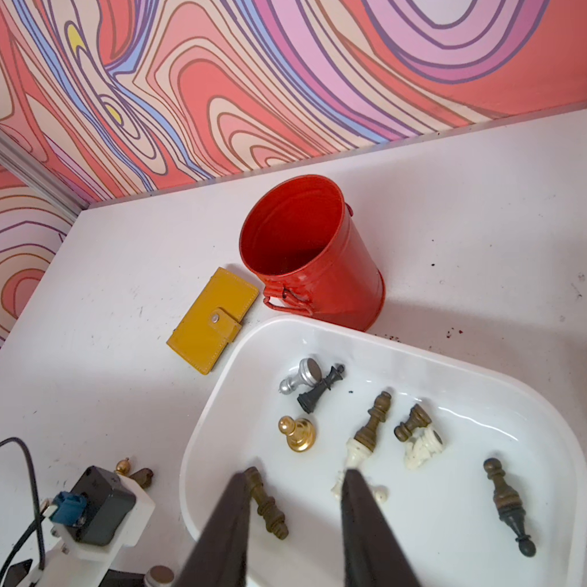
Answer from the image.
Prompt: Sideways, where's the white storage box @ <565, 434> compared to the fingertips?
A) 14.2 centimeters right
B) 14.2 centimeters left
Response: A

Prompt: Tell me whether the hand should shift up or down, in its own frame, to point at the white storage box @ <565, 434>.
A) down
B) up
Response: A

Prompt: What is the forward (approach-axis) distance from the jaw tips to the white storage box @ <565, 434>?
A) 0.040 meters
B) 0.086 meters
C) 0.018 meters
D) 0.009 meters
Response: B

